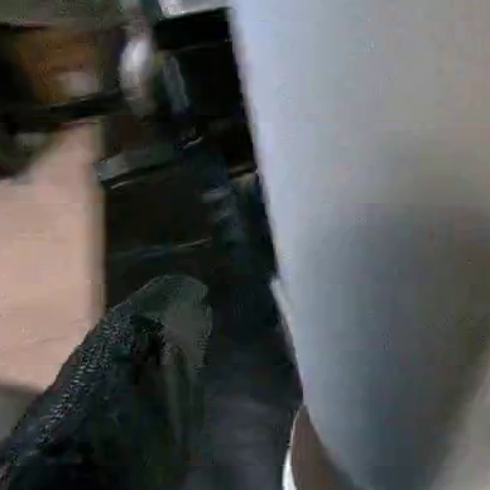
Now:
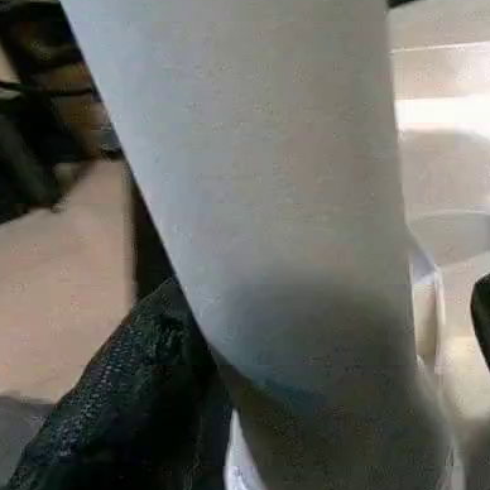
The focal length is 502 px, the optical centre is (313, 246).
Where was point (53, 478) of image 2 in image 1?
on the gripper
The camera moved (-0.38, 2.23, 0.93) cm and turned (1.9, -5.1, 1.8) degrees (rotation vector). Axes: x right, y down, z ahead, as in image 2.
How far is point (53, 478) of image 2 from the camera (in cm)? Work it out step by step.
In image 1: it moves with the camera, so can't triangulate
Estimated depth ~ 5.9 cm
